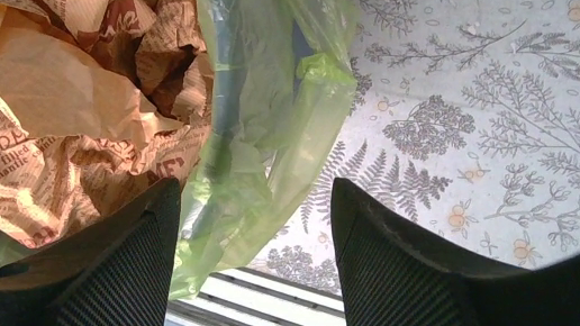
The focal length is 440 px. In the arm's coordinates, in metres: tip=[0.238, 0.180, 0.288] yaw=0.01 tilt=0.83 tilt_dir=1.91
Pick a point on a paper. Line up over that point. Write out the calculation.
Paper: at (30, 135)
Where the gripper would land: (355, 119)
Error right in the image ≈ -0.096 m
Error up in the image ≈ 0.014 m, ignoring height (the point only appears below the landing spot because of the viewpoint)
Image right, in the arm's axes = (cos(yaw), sin(yaw)) = (cos(0.01), sin(0.01)) = (1.000, 0.010)
Image up, in the arm's axes = (-sin(yaw), cos(yaw)) = (-0.010, 1.000)
Move = error right * image right + error up * image up = -0.096 * (1.000, 0.010) + 0.014 * (-0.010, 1.000) = (-0.096, 0.013) m
New position = tip + move = (0.238, 0.180) + (-0.096, 0.013) = (0.142, 0.193) m
Distance to move = sqrt((-0.096)^2 + 0.013^2) = 0.097 m
Lined up to begin with (within 0.02 m)? 0.097 >= 0.02, so no
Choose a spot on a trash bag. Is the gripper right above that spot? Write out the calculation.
Trash bag: at (278, 18)
Where the gripper would land: (355, 119)
Error right in the image ≈ -0.003 m
Error up in the image ≈ 0.061 m
Image right, in the arm's axes = (cos(yaw), sin(yaw)) = (cos(0.01), sin(0.01)) = (1.000, 0.010)
Image up, in the arm's axes = (-sin(yaw), cos(yaw)) = (-0.010, 1.000)
Move = error right * image right + error up * image up = -0.003 * (1.000, 0.010) + 0.061 * (-0.010, 1.000) = (-0.004, 0.061) m
New position = tip + move = (0.238, 0.180) + (-0.004, 0.061) = (0.234, 0.241) m
Distance to move = sqrt((-0.004)^2 + 0.061^2) = 0.061 m
Lined up (within 0.02 m)? 0.061 >= 0.02, so no
